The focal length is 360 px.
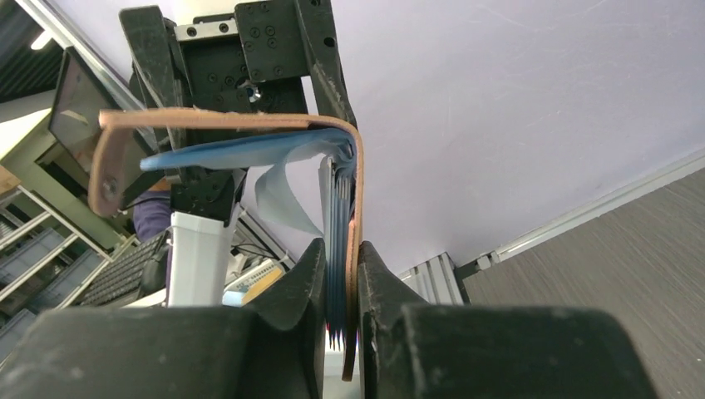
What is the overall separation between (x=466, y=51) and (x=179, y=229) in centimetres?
51.0

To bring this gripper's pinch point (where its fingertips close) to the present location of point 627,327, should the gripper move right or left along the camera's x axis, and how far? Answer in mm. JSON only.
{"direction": "right", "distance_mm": 366}

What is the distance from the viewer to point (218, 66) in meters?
0.236

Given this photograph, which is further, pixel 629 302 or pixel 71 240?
pixel 71 240

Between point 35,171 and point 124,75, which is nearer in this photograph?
point 124,75

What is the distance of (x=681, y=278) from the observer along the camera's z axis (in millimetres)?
467

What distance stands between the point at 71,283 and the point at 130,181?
3.715m

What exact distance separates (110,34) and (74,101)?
130mm

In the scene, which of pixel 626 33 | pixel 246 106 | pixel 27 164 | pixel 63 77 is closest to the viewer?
pixel 246 106

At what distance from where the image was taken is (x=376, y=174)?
70.1 centimetres

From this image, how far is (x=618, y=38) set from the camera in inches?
22.24

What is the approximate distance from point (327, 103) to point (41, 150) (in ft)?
16.429

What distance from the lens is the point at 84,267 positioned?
358.2 cm

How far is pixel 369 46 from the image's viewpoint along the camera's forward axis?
587 mm

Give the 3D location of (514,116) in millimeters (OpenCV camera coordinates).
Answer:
(294, -154, 634)

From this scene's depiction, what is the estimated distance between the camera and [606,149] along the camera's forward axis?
65.7 centimetres

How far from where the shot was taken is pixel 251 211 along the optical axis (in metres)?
0.745

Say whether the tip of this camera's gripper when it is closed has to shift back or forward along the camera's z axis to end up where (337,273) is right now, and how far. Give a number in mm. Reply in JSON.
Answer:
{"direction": "back", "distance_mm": 26}

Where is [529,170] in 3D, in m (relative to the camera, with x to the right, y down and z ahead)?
(0.348, -0.064, 0.685)

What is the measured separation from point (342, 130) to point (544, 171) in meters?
0.667

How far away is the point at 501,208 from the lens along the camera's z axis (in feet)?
2.388

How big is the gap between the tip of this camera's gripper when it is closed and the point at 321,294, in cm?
4.8

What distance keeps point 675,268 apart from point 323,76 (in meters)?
0.557

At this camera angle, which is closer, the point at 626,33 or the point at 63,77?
the point at 63,77

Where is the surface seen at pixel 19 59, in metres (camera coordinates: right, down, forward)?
(-3.145, -1.384, 3.411)

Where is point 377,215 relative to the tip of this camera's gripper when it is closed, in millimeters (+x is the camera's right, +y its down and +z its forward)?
(63, 6, 599)

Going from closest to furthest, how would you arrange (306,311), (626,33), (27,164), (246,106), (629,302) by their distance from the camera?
(306,311) < (246,106) < (629,302) < (626,33) < (27,164)
